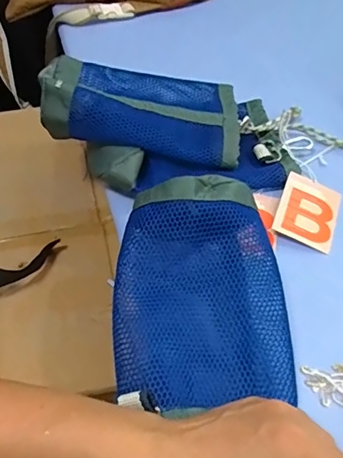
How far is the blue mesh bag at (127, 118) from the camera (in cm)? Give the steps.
Edges: (40, 94), (239, 131)
Real size ≈ 21.8 cm
Apparent size = √((239 − 40)² + (131 − 94)²) = 202 px
Focal length ≈ 460 px
Distance = focal length × real size / apparent size = 460 × 21.8 / 202 = 49.6 cm
